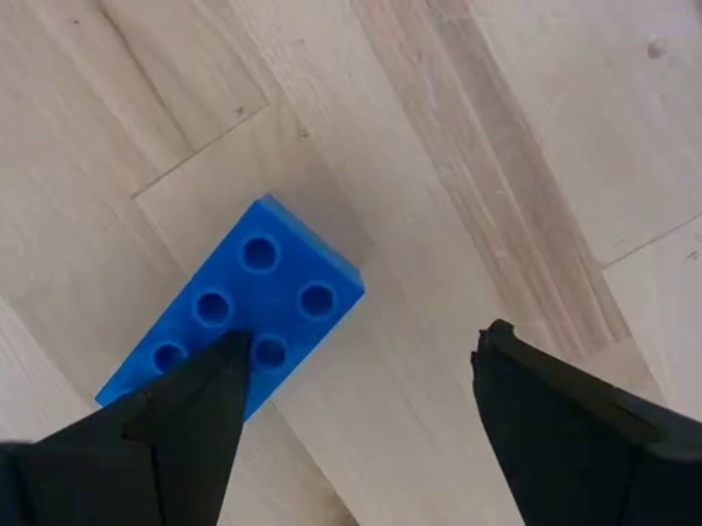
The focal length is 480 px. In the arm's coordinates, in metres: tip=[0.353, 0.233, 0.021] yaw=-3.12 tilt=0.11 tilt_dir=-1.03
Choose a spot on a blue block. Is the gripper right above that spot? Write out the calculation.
Blue block: at (274, 285)
Where the gripper would land: (356, 322)
Offset right in the image ≈ -0.019 m
Offset up in the image ≈ 0.015 m
Image right, in the arm's axes = (cos(yaw), sin(yaw)) = (cos(-3.12), sin(-3.12)) = (-1.000, -0.022)
Image up, in the arm's axes = (-sin(yaw), cos(yaw)) = (0.022, -1.000)
Move = offset right × image right + offset up × image up = -0.019 × (-1.000, -0.022) + 0.015 × (0.022, -1.000) = (0.019, -0.015) m
New position = tip + move = (0.353, 0.233) + (0.019, -0.015) = (0.372, 0.218) m
Distance to move = √(0.019² + (-0.015)²) = 0.024 m
Lined up (within 0.02 m)? 0.024 ≥ 0.02, so no
